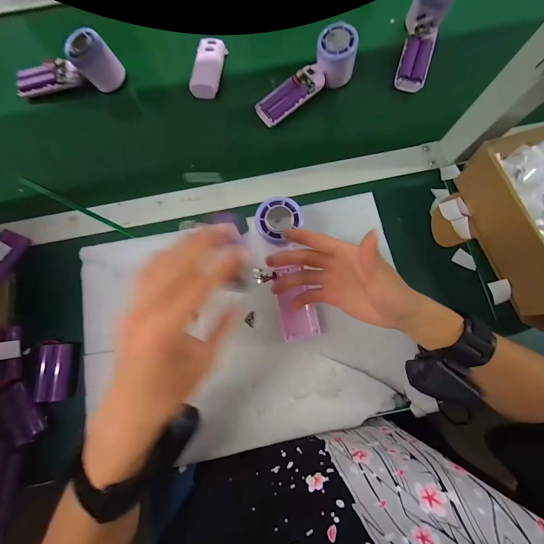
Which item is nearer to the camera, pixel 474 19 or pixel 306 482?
pixel 306 482

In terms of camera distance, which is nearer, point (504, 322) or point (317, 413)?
point (317, 413)

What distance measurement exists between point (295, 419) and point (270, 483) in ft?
0.233

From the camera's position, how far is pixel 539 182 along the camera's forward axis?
1.049 feet

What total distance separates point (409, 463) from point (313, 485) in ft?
0.266

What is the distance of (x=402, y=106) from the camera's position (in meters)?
0.449

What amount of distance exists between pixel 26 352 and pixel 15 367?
0.019 m

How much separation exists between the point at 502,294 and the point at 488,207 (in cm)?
11.5

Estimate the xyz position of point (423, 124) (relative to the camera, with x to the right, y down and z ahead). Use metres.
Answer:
(0.269, -0.263, 0.457)

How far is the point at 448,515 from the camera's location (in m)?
0.171

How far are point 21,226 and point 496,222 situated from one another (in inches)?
24.44

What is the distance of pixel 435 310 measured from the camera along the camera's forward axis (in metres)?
0.257

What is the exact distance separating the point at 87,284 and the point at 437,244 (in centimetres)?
46.4

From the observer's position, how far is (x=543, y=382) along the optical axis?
0.265 m

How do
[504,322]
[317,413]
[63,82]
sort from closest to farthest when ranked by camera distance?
[317,413] → [504,322] → [63,82]

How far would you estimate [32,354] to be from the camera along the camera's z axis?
12.66 inches

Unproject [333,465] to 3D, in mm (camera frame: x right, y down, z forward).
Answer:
(54, 169, 225)

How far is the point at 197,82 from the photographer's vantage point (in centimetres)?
39.3

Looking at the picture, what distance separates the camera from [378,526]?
173 mm

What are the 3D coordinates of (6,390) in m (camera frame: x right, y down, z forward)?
(-0.312, 0.140, 0.301)

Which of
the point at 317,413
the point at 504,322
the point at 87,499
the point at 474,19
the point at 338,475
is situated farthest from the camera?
the point at 474,19

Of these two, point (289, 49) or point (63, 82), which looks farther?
point (289, 49)

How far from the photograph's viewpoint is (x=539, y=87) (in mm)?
254
